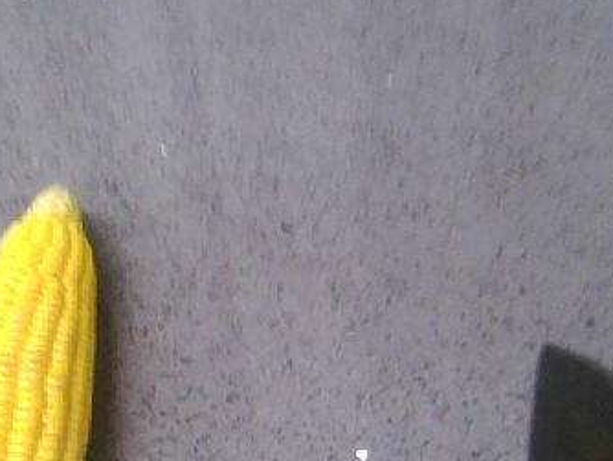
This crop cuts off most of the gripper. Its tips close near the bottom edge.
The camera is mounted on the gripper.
Operator: what's the forward distance to the corn at (19,382) from the fingertips along the tool axis
[cm]
Robot: Measured along the approach axis, the fingertips are short of the corn at (19,382) by 15.5 cm.
Operator: how far left or right do the fingers have to go to be in line with the corn at (19,382)
[cm]
Robot: To line the gripper up with the corn at (19,382), it needs to move 7.4 cm to the left.
